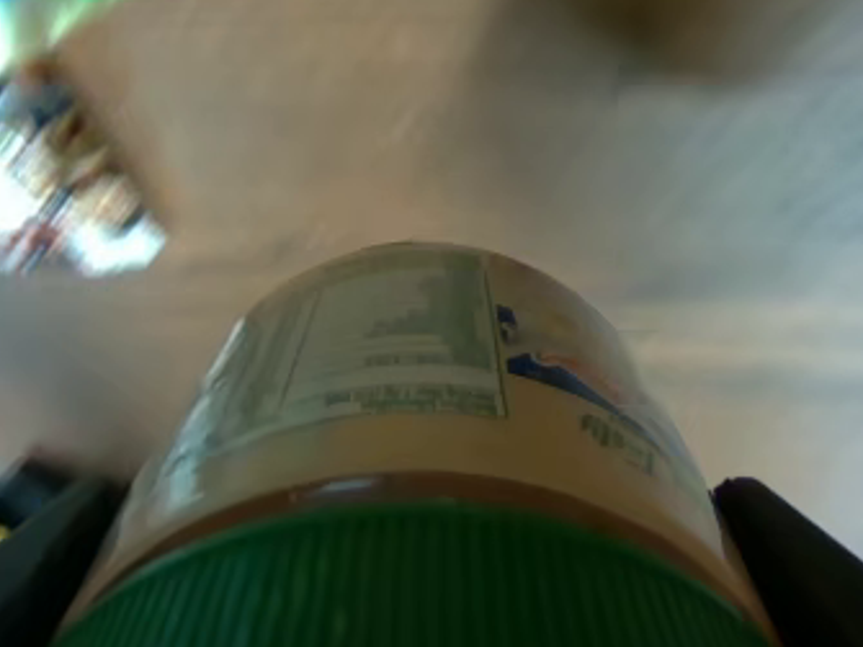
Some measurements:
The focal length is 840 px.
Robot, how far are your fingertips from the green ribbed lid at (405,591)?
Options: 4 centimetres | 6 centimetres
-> 4 centimetres
